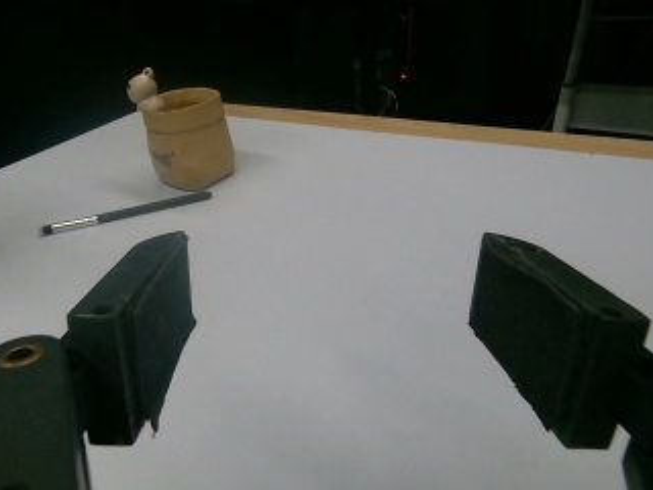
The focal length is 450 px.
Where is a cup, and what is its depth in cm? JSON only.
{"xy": [188, 137], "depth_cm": 38.8}
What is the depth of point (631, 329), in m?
0.066
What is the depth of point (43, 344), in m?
0.068
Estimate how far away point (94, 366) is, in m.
0.069
